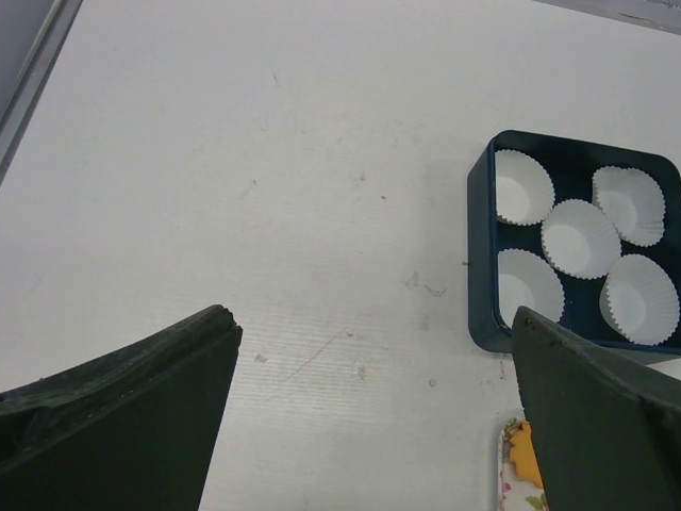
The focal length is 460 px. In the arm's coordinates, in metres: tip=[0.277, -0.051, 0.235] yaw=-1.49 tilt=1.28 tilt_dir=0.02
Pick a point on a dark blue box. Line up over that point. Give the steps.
Dark blue box: at (571, 159)
Going straight down, the gripper lands at: (325, 392)
Error right in the picture ~ 0.219 m
Error up in the picture ~ 0.218 m
Picture right, in the arm's axes = (cos(yaw), sin(yaw)) = (cos(-1.49), sin(-1.49)) = (0.081, -0.997)
Picture up, in the arm's axes = (-sin(yaw), cos(yaw)) = (0.997, 0.081)
Move = error right * picture right + error up * picture up = 0.219 * (0.081, -0.997) + 0.218 * (0.997, 0.081) = (0.235, -0.201) m
Target = tip + move = (0.277, -0.051) + (0.235, -0.201) = (0.512, -0.252) m
Length of the move = sqrt(0.235**2 + (-0.201)**2) = 0.309 m
Already lined up (within 0.02 m)? 0.309 >= 0.02, so no
